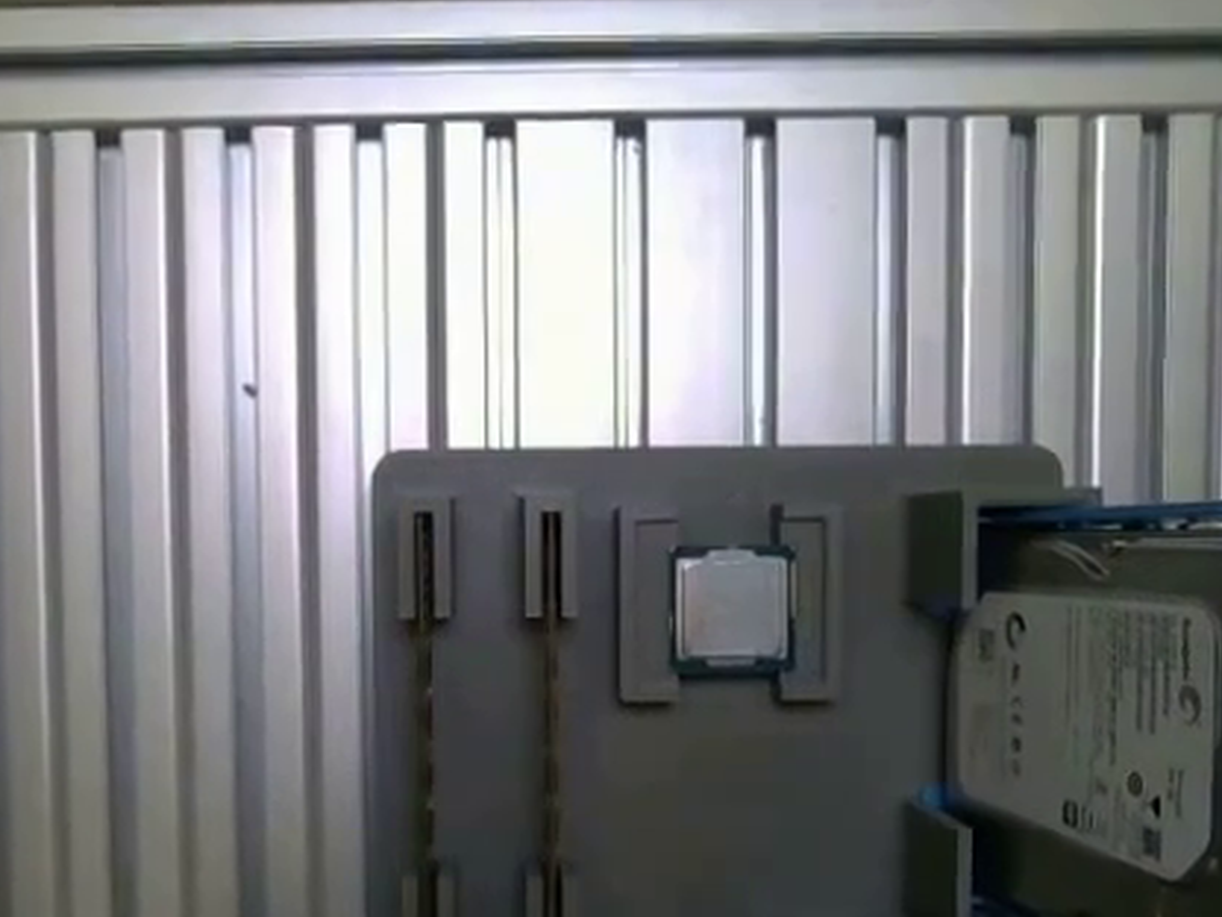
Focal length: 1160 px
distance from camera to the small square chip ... 0.335 meters
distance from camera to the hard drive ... 0.245 meters
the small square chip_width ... 0.035 meters
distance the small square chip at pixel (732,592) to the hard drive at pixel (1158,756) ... 0.119 meters
